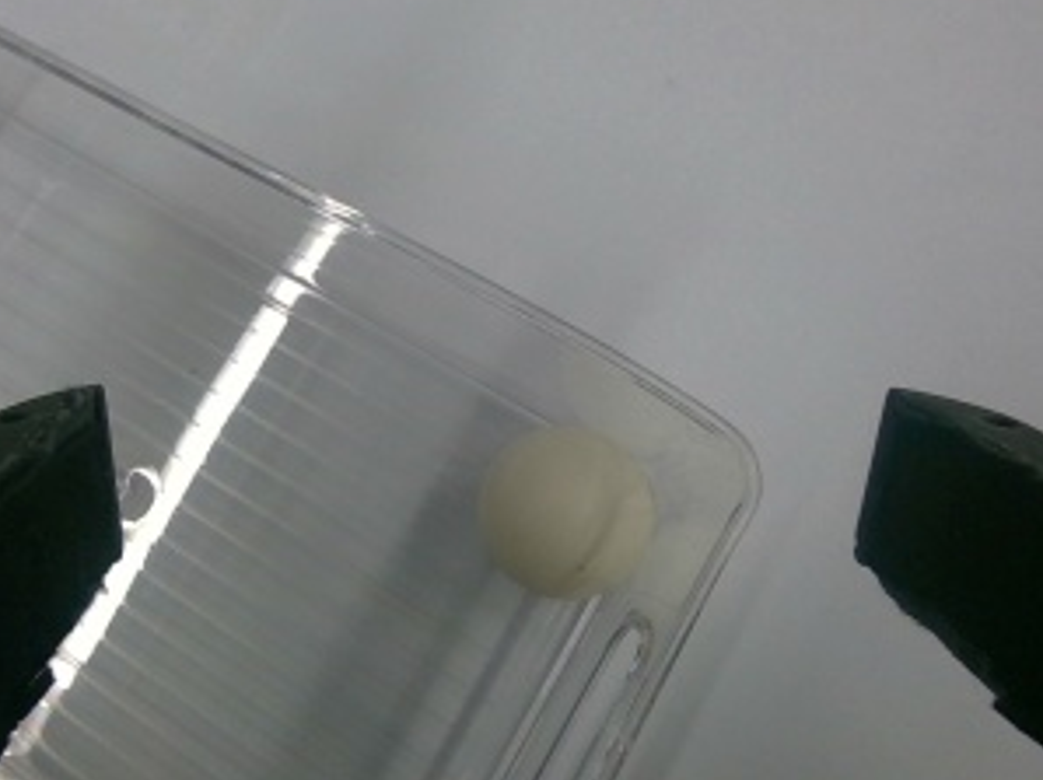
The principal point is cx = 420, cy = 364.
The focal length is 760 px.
What are the coordinates, in millimetres, of the ball in a camera-centered frame with axes x right, y down, z forward? [31, 32, 165]
